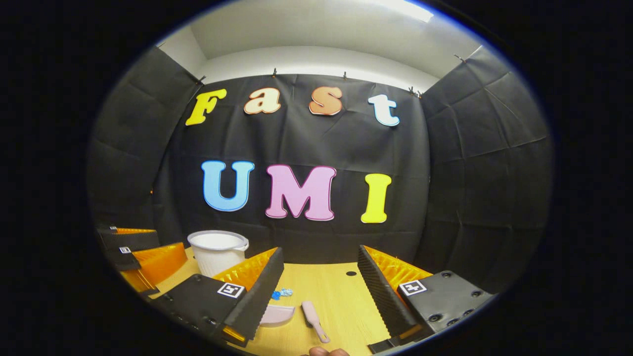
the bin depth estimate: 34 centimetres
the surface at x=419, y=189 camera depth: 80 centimetres
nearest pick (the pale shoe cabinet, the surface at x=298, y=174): not in frame
